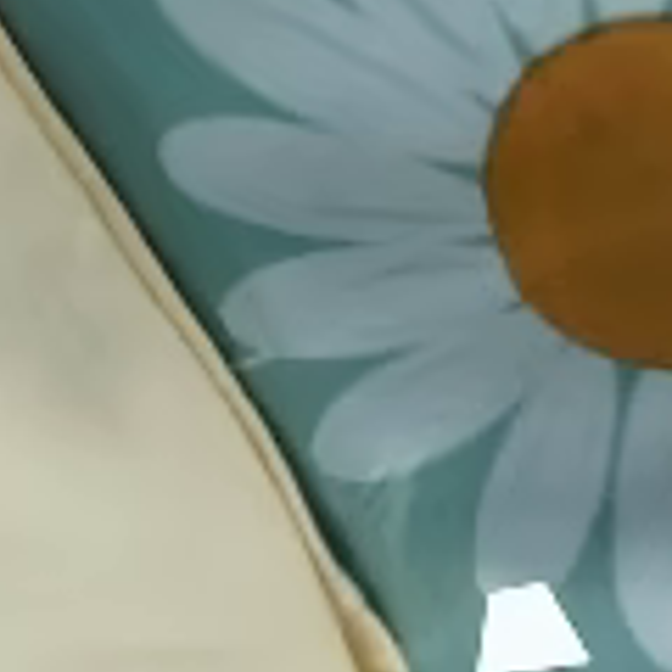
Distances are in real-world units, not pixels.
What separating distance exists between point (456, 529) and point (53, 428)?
65mm

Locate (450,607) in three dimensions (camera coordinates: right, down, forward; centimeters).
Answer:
(1.7, 4.1, 19.0)

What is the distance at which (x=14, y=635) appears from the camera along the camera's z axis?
8.63 inches

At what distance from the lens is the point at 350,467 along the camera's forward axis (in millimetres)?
183

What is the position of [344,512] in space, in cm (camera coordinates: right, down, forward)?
(0.1, 2.6, 18.8)

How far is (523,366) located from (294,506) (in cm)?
4.4

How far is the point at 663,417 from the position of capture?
0.513ft

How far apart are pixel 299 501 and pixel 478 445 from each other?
0.101 ft

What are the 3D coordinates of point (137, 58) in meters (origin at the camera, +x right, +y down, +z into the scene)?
(-0.025, -0.034, 0.163)

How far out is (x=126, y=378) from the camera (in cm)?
18.9

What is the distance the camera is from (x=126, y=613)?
208 mm

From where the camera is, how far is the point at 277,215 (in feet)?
0.545

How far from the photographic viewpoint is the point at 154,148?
16.9 cm

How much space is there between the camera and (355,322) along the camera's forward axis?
170 mm

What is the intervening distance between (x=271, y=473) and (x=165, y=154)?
48 mm

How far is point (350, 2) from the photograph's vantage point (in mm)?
147

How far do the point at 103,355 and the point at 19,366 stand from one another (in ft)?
0.054

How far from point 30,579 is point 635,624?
0.100 metres
